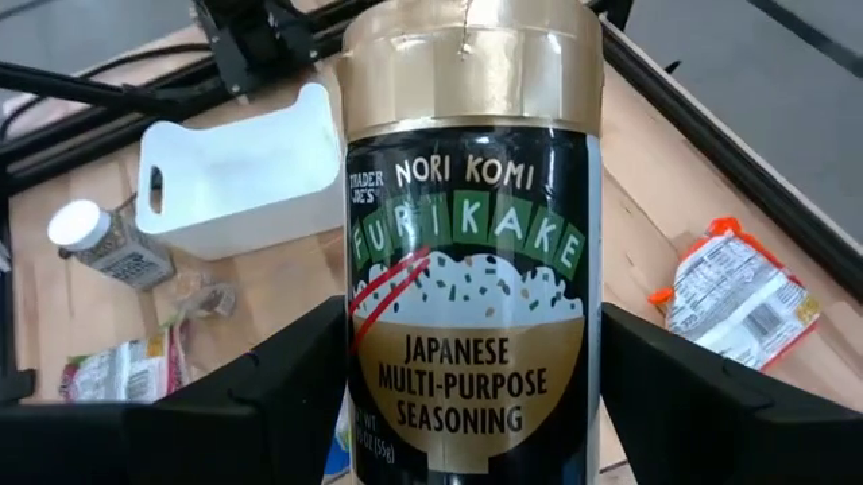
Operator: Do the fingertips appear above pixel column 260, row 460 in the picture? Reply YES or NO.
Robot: YES.
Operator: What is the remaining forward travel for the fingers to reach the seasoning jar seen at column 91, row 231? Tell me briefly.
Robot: Still 0.258 metres.
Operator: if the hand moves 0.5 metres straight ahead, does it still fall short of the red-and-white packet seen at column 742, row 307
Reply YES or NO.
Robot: NO
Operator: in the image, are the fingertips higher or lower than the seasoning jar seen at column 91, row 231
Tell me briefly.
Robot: In the image, the fingertips appear lower than the seasoning jar seen at column 91, row 231.
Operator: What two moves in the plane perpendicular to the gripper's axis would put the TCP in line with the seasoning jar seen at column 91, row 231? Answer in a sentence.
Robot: The in-plane displacement from the gripper axis to the seasoning jar seen at column 91, row 231 amounts to 0.306 metres left and 0.064 metres down.
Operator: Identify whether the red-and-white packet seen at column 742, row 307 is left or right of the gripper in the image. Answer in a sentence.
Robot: It's right for the red-and-white packet seen at column 742, row 307.
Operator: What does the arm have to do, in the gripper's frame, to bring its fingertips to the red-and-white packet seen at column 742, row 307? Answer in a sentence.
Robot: The gripper should go 0.239 metres right, 0.114 metres down and 0.214 metres forward.
